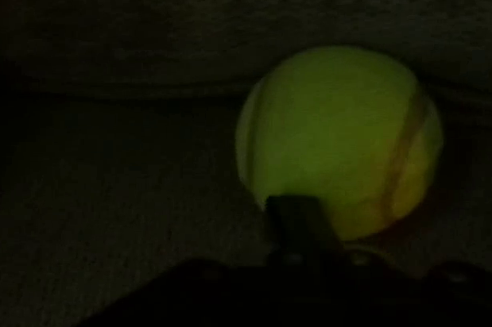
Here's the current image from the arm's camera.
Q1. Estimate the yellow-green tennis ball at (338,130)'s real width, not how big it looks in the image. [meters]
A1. 0.058

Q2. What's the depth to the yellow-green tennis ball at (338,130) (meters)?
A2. 0.159

